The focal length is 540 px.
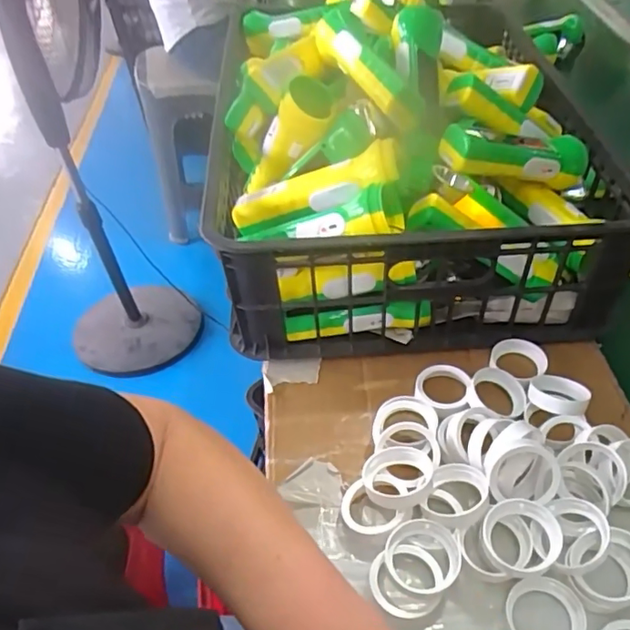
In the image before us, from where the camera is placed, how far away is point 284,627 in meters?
0.267

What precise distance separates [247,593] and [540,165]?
472 mm

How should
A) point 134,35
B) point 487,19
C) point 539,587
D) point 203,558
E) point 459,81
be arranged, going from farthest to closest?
point 134,35
point 487,19
point 459,81
point 539,587
point 203,558

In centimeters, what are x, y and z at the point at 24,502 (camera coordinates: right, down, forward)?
(-12.0, 8.0, 22.9)

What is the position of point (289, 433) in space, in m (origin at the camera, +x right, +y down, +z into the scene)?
(-0.022, 0.108, 0.473)

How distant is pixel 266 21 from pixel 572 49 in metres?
0.675

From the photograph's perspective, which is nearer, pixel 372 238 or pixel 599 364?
pixel 372 238

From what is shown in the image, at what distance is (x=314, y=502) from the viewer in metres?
0.414

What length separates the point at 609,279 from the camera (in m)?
0.489

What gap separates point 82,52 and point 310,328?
90.5 centimetres

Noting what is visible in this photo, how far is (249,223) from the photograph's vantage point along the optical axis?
0.534 metres

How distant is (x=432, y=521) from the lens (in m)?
0.367

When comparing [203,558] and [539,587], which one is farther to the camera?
[539,587]

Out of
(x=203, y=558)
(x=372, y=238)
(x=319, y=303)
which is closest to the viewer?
(x=203, y=558)

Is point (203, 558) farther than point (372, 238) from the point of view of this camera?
No

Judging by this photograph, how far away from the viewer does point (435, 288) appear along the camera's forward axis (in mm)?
490

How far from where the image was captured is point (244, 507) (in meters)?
0.314

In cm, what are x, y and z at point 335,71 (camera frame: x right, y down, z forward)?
(2.6, -24.7, 61.4)

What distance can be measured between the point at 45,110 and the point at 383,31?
78.0cm

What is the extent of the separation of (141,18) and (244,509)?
2.320 metres

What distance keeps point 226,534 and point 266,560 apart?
31mm

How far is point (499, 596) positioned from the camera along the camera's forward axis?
0.346 meters

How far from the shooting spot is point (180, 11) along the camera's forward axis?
1.649 meters
